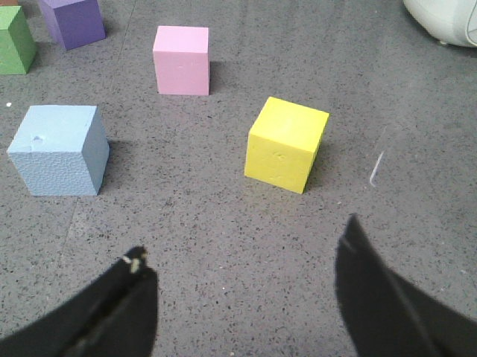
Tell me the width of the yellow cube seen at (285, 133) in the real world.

2.4 inches

